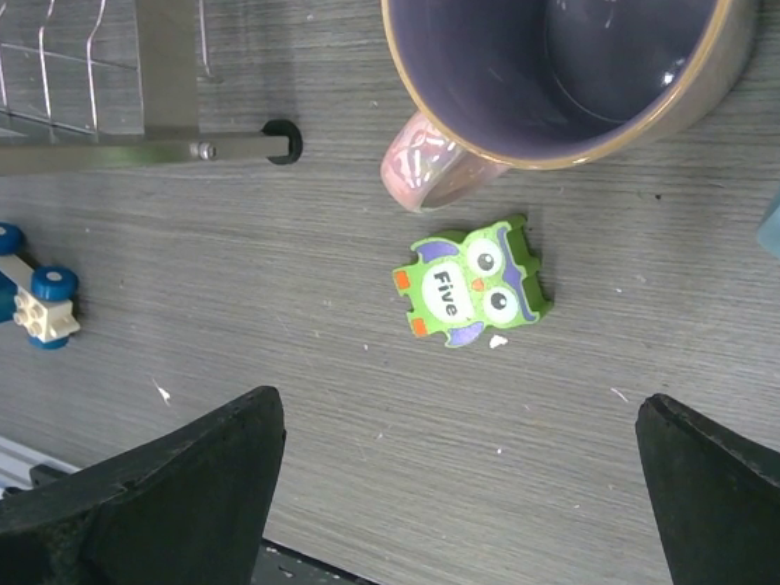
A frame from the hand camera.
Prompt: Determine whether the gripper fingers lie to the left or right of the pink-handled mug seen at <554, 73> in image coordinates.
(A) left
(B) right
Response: (A) left

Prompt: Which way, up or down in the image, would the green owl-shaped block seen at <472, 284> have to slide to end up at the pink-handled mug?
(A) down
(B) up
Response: (B) up

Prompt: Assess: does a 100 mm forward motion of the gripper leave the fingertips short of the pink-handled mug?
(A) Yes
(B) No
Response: (A) Yes

